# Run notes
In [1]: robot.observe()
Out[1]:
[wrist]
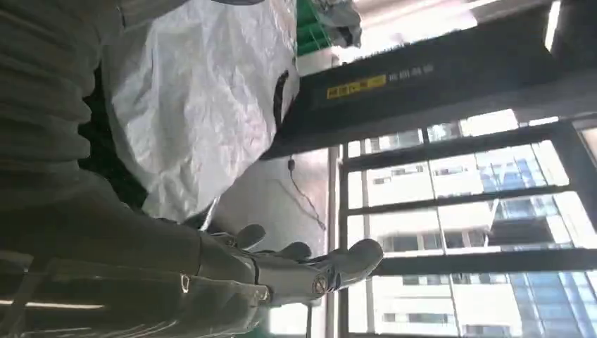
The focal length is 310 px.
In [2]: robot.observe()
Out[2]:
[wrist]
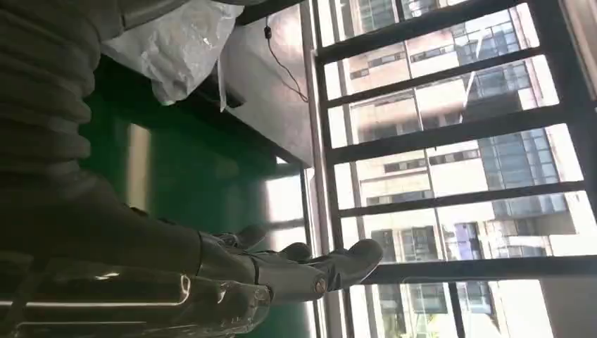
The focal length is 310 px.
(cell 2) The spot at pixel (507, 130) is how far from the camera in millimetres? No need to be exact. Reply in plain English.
The camera is separated from the spot at pixel (507, 130) by 2520 mm.

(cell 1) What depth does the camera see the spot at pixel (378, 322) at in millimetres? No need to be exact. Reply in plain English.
The image puts the spot at pixel (378, 322) at a depth of 2705 mm.

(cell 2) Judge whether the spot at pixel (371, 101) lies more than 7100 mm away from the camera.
No.

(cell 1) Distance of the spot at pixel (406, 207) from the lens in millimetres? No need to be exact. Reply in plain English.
From the look of it, the spot at pixel (406, 207) is 3133 mm from the camera.

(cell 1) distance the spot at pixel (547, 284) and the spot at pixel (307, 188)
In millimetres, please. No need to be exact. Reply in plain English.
The real-world distance between the spot at pixel (547, 284) and the spot at pixel (307, 188) is approximately 2557 mm.

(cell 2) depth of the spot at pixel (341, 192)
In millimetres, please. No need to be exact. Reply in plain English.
The estimated depth of the spot at pixel (341, 192) from the camera is 3135 mm.

